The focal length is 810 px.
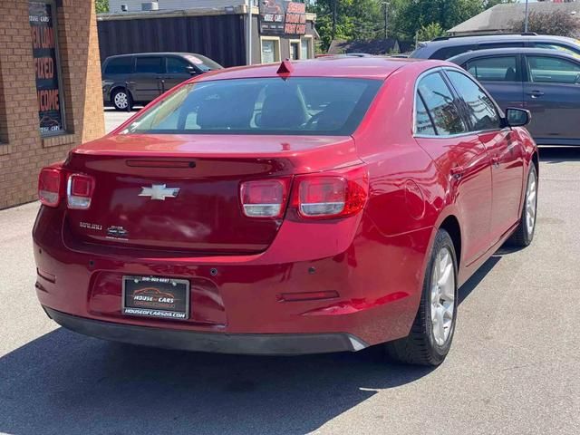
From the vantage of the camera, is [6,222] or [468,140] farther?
[6,222]

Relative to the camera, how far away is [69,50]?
1021cm

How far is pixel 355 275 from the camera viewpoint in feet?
11.9

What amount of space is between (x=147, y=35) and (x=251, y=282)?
31479 millimetres

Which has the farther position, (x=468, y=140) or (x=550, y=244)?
(x=550, y=244)

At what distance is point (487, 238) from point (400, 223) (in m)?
1.68

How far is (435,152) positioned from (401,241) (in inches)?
30.9

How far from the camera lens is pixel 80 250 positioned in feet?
12.9

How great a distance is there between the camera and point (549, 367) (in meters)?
4.37

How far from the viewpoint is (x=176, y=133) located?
4.41 metres

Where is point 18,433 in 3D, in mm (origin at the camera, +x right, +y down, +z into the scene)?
(-1257, 1001, 3754)

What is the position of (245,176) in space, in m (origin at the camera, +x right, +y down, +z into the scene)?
(-0.20, -0.19, 3.65)

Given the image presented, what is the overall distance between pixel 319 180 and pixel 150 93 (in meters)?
22.9

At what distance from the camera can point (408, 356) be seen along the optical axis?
14.0 feet

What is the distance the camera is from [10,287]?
612 cm

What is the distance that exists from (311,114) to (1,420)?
7.17 feet

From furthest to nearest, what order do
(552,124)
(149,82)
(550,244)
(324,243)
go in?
(149,82) > (552,124) > (550,244) > (324,243)

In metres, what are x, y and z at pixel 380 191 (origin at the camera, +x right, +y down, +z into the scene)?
(0.42, -0.12, 3.81)

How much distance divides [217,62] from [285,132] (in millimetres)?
29028

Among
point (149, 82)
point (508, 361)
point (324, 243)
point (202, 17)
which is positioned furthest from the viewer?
point (202, 17)

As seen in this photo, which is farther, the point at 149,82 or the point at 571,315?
the point at 149,82

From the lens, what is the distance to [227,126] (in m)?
4.38

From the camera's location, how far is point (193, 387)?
4246 mm
